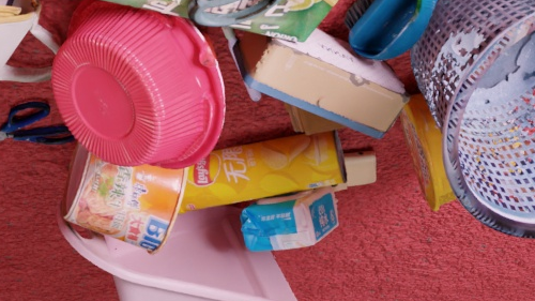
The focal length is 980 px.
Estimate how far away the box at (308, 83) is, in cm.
98.1
